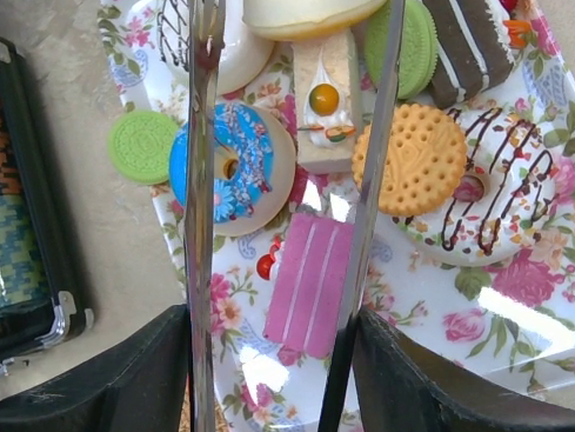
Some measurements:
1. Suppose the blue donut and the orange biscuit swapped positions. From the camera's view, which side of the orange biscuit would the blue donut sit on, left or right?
right
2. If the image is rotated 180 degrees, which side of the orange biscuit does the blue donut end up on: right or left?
right
